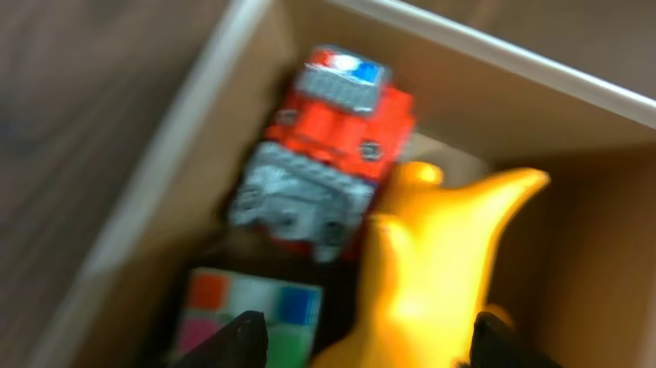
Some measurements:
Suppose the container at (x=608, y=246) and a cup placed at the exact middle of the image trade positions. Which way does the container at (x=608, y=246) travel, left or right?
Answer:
left
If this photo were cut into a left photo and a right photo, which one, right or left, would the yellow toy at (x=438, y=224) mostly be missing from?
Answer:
left
